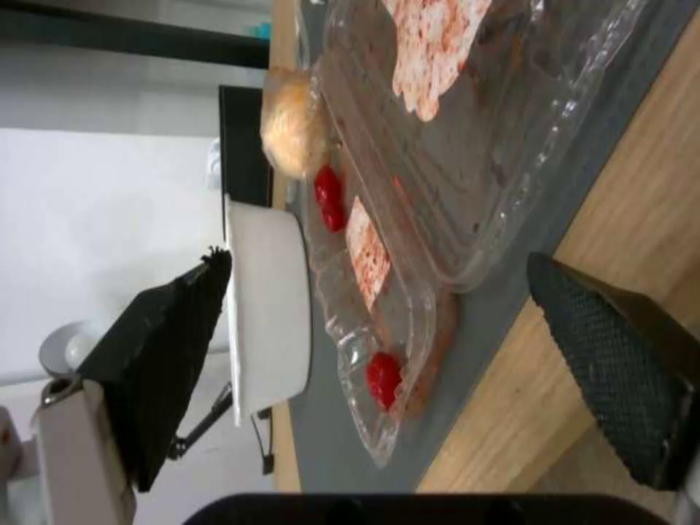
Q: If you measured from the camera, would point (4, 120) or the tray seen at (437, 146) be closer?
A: the tray seen at (437, 146)
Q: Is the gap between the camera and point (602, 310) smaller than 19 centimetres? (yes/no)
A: yes
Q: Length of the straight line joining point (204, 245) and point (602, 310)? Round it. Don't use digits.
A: eighty-nine centimetres
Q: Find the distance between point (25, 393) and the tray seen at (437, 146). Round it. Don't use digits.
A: one hundred fifteen centimetres
